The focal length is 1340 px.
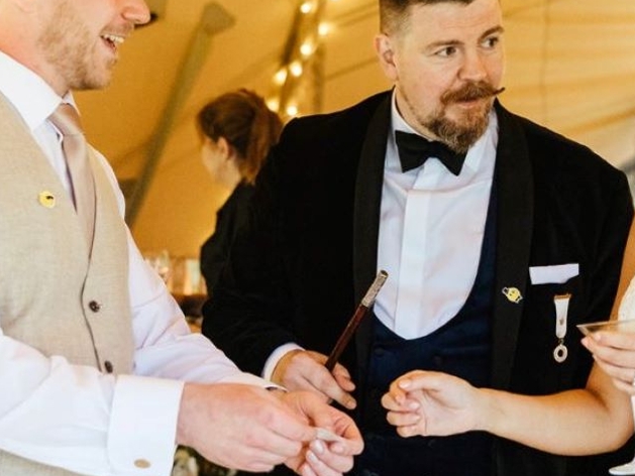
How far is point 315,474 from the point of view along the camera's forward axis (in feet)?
7.49

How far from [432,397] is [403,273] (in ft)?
1.35

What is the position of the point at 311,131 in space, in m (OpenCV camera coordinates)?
(-0.01, -0.23, 2.91)

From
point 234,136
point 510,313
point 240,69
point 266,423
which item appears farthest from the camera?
point 240,69

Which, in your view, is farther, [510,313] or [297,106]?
[297,106]

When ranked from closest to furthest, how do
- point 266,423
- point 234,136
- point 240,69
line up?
1. point 266,423
2. point 234,136
3. point 240,69

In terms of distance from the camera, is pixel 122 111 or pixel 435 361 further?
pixel 122 111

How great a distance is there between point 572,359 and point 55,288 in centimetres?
111

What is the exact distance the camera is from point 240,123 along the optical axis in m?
5.54

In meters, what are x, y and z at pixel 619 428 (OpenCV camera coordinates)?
(0.57, 0.36, 2.51)

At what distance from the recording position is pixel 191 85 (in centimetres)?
688

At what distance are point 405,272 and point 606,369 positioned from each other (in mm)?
727

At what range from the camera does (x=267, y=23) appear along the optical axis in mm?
7430

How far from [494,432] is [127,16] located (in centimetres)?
98

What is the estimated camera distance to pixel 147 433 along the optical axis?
1989mm

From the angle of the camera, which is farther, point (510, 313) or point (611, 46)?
point (611, 46)

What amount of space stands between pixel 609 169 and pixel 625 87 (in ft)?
19.9

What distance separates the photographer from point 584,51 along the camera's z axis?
27.9 feet

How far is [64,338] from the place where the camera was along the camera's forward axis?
2.08 metres

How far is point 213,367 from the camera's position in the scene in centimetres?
240

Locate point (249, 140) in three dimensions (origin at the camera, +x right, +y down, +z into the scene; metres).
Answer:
(-0.28, -0.40, 5.51)

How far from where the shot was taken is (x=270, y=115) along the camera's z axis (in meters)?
5.65

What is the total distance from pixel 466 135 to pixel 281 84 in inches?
202
